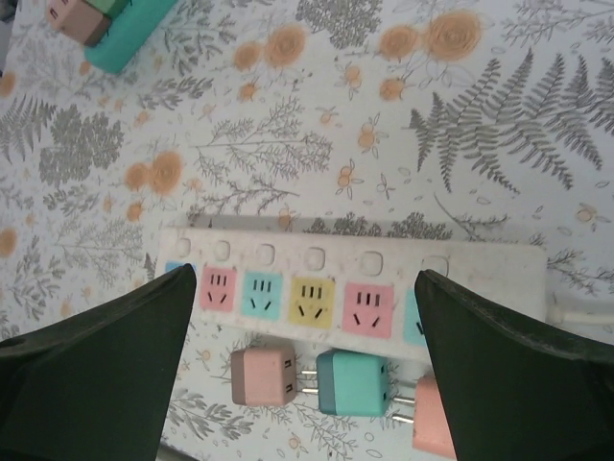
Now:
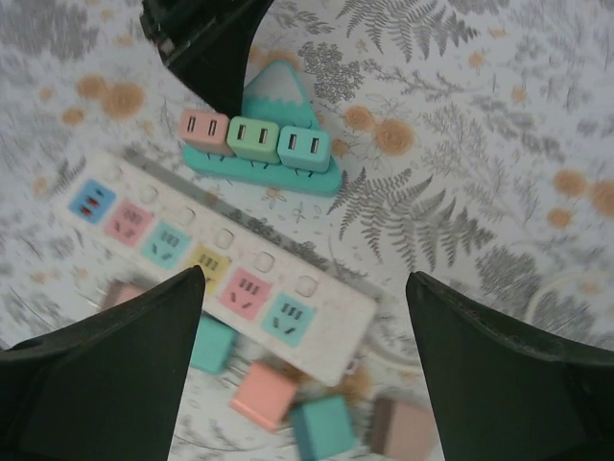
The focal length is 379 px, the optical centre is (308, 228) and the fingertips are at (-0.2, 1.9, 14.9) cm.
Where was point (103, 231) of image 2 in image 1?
[200, 307]
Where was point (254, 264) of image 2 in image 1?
[361, 271]
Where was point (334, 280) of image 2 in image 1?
[467, 245]
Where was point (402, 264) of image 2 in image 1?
[549, 180]
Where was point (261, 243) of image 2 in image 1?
[358, 243]
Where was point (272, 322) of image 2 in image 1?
[416, 328]
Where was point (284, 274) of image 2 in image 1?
[401, 266]
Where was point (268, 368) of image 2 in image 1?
[434, 383]
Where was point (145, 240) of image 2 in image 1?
[240, 298]
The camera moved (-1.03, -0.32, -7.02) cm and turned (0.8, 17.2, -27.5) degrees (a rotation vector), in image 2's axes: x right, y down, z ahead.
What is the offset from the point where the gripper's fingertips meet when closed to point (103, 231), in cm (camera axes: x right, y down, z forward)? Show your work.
In image 1: (200, 307)
Lens distortion: small
Corrected for the turn = (200, 307) rotated by (-0.8, -17.2, 27.5) degrees = (33, 227)
Shift in x = 33 - 103 = -70 px
Pixels from centre = 33 - 308 = -275 px
Depth = (focal length · move right - pixels from centre · move ahead) / shift = (379 · (-1.03) - (-275) · (-7.02)) / (-70) = (-390.37 - 1930.5) / (-70) = -2320.87 / (-70) = 33.2 cm
Right of the camera ≈ -18.3 cm
Down from the camera ≈ 0.3 cm
Offset = (right, down, depth) - fingertips = (-18.3, 0.3, 33.2) - (-0.2, 1.9, 14.9) = (-18.1, -1.6, 18.3) cm
If I closed now, would that point be between the fingertips? no
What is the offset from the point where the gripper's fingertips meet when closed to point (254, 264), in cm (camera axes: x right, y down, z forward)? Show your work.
In image 1: (361, 271)
Lens distortion: small
Corrected for the turn = (361, 271) rotated by (-0.8, -17.2, 27.5) degrees = (223, 269)
Shift in x = 223 - 254 = -31 px
Pixels from centre = 223 - 308 = -85 px
Depth = (focal length · move right - pixels from centre · move ahead) / shift = (379 · (-1.03) - (-85) · (-7.02)) / (-31) = (-390.37 - 596.7) / (-31) = -987.07 / (-31) = 31.8 cm
Right of the camera = (x - centre x) · depth / focal length = (254 - 308) · 31.8 / 379 = -4.5 cm
Down from the camera = (y - centre y) · depth / focal length = (264 - 228) · 31.8 / 379 = 3.0 cm
Offset = (right, down, depth) - fingertips = (-4.5, 3.0, 31.8) - (-0.2, 1.9, 14.9) = (-4.3, 1.1, 16.9) cm
If I closed now, would that point be between the fingertips? no
